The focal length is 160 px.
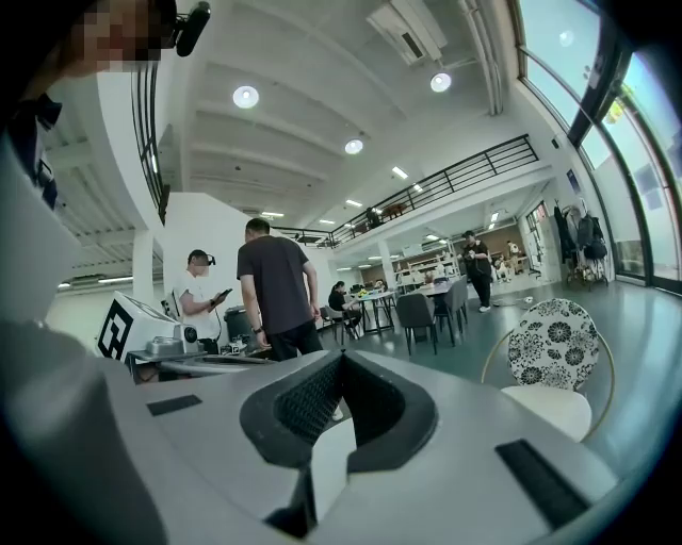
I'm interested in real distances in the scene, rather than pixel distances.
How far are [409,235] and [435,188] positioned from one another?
162.4 cm

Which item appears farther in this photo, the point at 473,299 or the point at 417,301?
the point at 473,299

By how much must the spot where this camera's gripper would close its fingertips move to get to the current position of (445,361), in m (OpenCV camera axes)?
(1.125, 0.915, 1.319)

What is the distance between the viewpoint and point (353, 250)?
5618 millimetres

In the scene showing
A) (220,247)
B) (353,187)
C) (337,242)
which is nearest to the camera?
(220,247)

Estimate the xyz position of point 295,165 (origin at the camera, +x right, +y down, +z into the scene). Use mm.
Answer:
(-1578, -3617, 4762)

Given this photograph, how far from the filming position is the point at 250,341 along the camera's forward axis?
60.44 inches

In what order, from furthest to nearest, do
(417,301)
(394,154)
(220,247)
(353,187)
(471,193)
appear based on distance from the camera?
(353,187) → (394,154) → (471,193) → (220,247) → (417,301)

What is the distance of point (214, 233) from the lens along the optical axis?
2.519 m

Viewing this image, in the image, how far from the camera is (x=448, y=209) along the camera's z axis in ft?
11.517

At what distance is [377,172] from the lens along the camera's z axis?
4705mm

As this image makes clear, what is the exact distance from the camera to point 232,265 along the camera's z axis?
103.92 inches

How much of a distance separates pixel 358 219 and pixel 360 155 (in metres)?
2.270

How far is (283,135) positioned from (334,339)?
5.547 m

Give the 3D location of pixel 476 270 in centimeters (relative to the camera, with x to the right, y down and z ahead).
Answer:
(241.5, -1.8, 239.2)

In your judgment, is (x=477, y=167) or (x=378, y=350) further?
(x=477, y=167)

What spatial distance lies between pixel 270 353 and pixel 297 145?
5471 mm

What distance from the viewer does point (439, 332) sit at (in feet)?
7.094

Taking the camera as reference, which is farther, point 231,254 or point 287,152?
point 287,152

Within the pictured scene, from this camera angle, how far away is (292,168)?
4.753m

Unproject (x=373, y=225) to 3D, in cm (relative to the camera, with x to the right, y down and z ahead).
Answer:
(105.5, -158.2, 525.4)

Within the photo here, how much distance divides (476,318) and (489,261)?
1.067 metres

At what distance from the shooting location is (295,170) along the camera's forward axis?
16.098 ft

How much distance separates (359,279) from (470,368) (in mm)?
5197

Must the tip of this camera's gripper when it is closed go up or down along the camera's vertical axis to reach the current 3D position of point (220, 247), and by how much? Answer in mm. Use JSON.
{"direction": "up", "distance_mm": 505}

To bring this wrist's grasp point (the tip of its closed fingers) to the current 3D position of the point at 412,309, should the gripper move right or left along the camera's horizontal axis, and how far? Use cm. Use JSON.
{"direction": "right", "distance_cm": 79.1}

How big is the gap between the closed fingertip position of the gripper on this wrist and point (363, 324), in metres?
3.263
